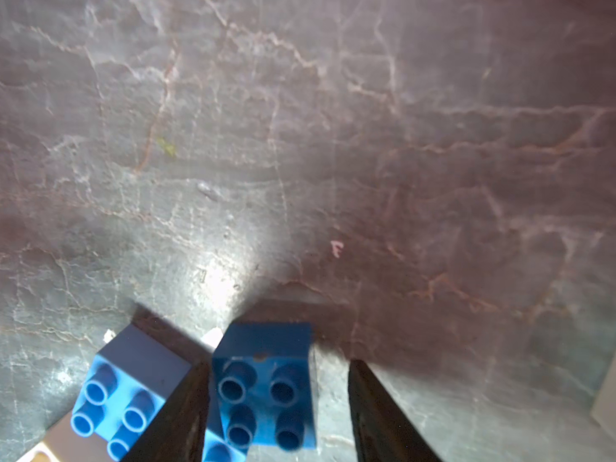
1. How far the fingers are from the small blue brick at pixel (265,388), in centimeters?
About 0.6 cm from the small blue brick at pixel (265,388).
